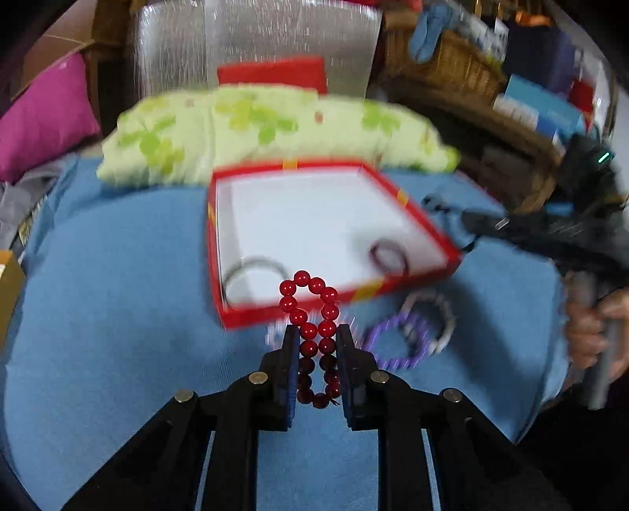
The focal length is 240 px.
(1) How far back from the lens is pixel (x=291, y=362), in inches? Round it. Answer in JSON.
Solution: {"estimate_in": 4}
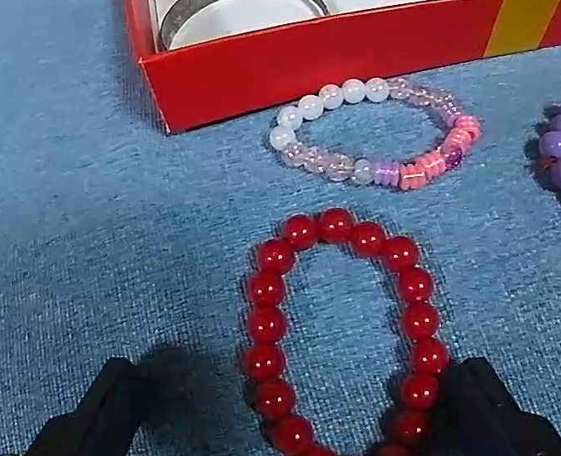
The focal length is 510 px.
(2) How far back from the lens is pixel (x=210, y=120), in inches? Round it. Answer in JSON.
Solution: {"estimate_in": 6}
